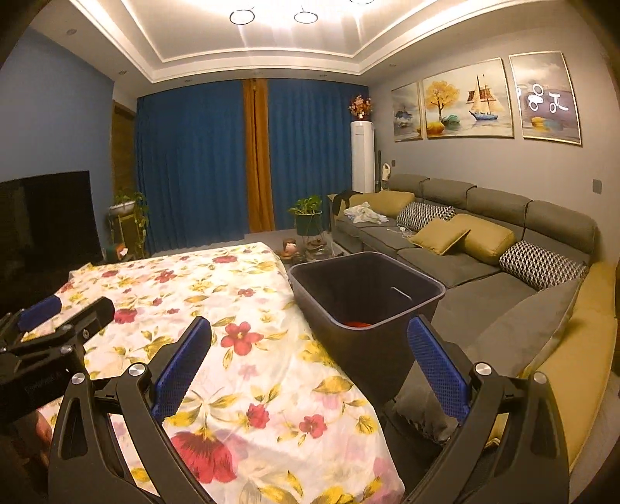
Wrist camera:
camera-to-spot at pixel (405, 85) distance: 2.4m
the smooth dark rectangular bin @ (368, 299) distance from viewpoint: 0.6m
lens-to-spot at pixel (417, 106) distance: 2.4m
